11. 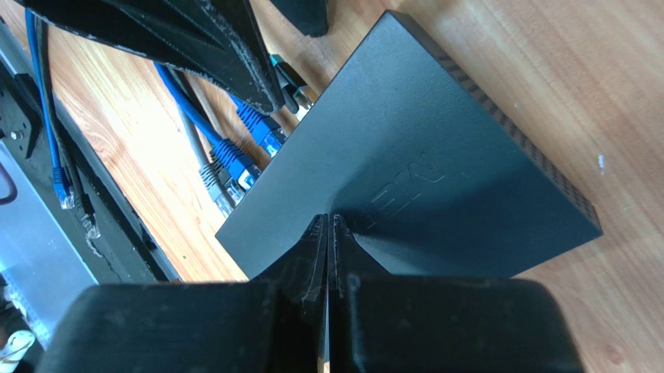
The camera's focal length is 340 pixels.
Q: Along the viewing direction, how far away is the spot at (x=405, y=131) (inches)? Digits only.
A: 4.8
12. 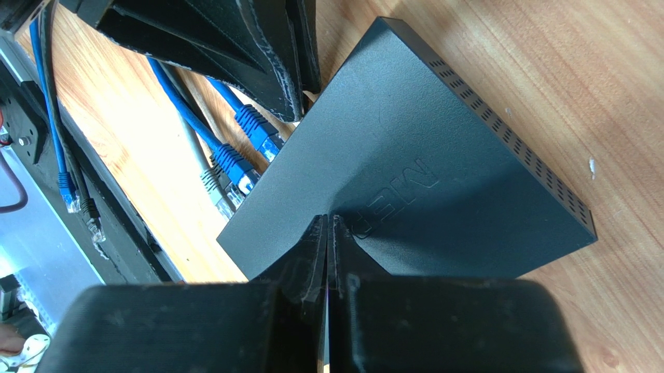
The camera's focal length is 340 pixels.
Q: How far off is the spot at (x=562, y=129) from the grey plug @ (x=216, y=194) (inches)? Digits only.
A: 7.0
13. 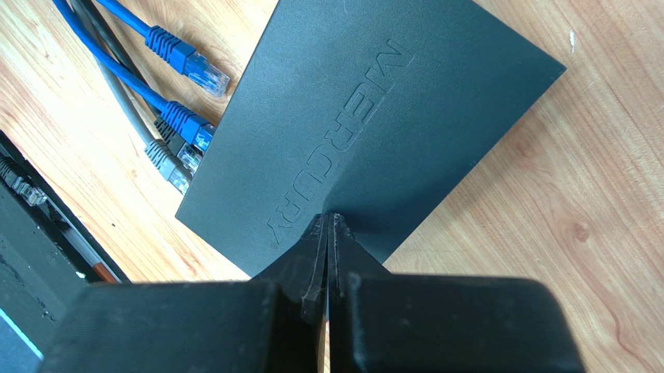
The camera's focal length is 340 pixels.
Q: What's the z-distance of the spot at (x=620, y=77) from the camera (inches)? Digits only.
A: 4.9
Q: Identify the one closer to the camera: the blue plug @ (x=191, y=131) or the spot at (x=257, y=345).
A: spot at (x=257, y=345)
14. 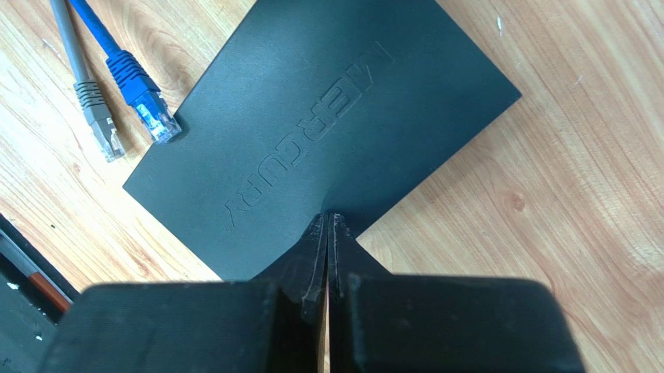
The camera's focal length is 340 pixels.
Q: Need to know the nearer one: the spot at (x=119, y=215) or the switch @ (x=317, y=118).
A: switch @ (x=317, y=118)
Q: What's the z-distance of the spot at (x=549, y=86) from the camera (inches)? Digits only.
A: 5.7
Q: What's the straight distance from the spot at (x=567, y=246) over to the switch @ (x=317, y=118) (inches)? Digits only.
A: 5.4
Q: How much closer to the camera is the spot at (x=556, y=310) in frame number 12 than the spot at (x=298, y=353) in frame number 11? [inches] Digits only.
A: 1.0
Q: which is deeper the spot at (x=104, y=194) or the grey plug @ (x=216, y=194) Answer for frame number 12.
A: spot at (x=104, y=194)
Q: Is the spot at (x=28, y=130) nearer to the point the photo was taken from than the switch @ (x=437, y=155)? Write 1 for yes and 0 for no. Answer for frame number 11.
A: 0
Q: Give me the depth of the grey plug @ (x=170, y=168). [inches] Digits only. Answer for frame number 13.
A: 7.2
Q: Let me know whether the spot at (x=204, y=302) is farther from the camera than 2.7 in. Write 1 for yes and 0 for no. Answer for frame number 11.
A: 0
